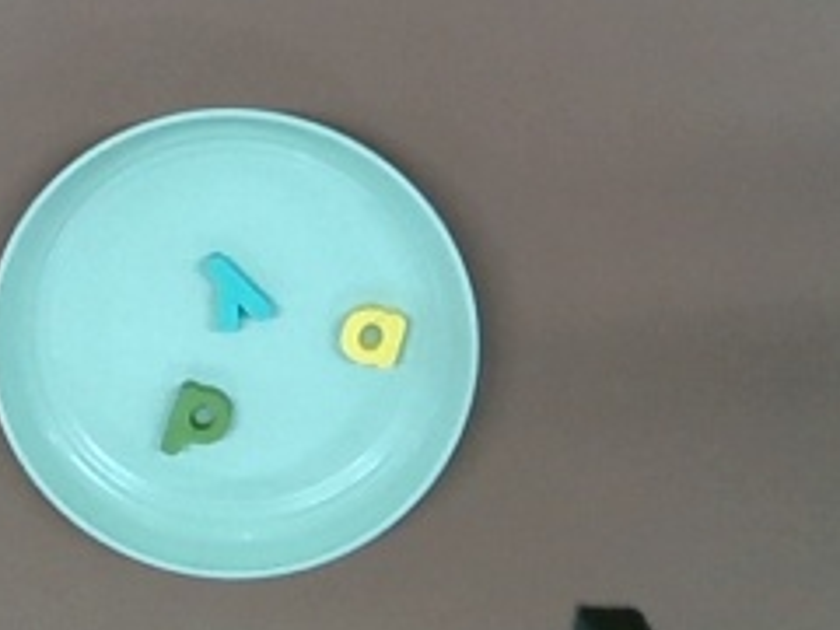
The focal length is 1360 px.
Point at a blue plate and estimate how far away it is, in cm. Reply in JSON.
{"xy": [215, 397], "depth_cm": 56.8}
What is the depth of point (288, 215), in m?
0.552
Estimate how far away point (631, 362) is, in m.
0.568
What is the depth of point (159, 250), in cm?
55.7
